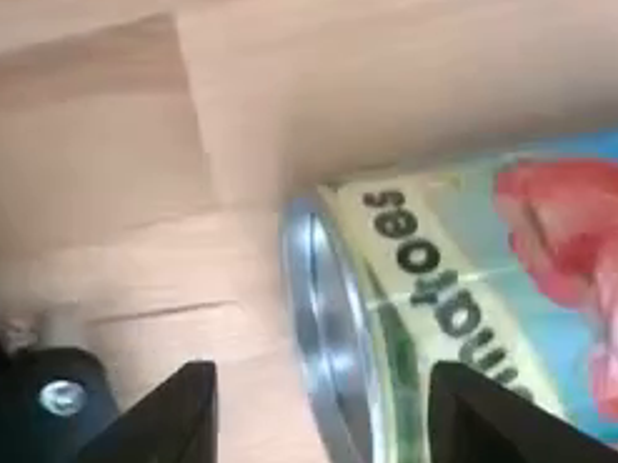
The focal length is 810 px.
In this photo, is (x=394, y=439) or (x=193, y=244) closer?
(x=394, y=439)

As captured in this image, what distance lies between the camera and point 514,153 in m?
0.169

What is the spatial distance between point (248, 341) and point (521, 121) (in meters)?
0.086

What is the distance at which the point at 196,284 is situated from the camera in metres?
0.195

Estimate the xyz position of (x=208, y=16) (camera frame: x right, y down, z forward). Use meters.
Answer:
(-0.020, -0.043, 0.163)

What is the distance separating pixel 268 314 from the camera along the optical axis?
20.5 cm

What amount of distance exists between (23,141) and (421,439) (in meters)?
0.099

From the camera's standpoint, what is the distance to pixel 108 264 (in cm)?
18.5

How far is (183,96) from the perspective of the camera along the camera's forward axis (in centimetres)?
16.9

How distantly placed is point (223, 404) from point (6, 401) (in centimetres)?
6.4

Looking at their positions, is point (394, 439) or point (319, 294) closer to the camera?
point (394, 439)

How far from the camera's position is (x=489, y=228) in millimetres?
150

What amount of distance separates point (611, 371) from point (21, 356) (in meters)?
0.120

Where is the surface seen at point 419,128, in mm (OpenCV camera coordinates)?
(25, -23, 189)

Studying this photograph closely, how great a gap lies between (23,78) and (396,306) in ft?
0.281

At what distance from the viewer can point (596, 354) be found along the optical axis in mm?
146

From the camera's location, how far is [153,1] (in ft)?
0.519

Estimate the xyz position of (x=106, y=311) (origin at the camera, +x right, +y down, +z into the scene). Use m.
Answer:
(-0.049, 0.019, 0.192)

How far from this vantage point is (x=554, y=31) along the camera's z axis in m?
0.186

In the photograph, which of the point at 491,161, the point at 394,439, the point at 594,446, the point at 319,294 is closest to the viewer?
the point at 594,446

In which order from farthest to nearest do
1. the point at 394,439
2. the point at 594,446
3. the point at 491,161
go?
1. the point at 491,161
2. the point at 394,439
3. the point at 594,446

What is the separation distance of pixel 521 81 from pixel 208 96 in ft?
0.237

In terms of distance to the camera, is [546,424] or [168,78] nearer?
[546,424]
